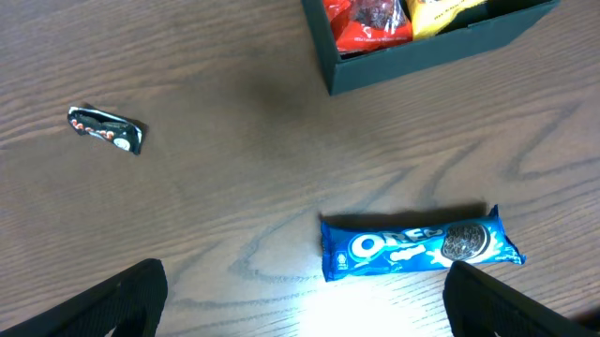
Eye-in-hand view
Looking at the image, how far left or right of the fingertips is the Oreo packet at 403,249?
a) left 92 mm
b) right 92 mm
b)
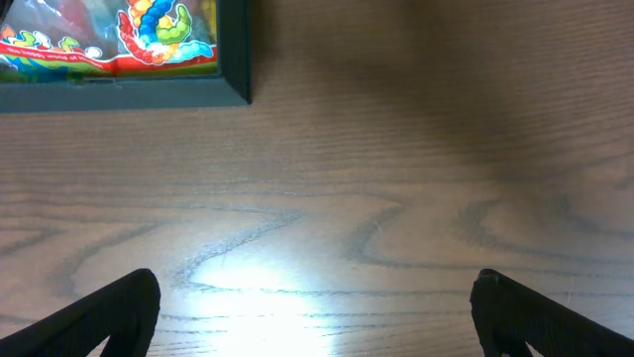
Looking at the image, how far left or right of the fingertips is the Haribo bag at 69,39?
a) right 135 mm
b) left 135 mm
b)
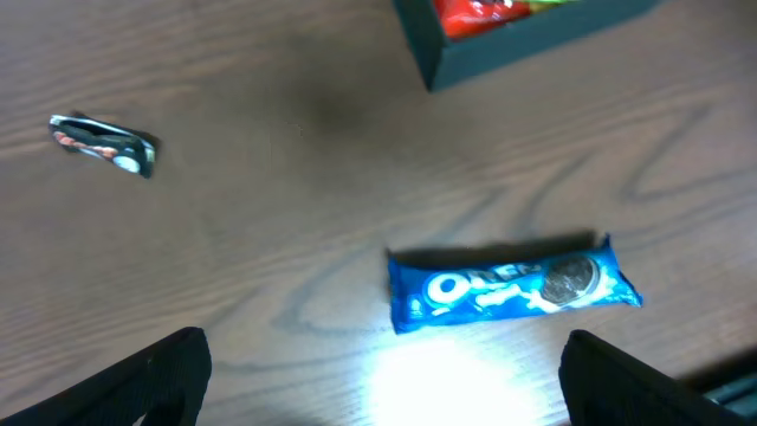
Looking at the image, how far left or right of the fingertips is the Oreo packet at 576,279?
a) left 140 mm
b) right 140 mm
b)
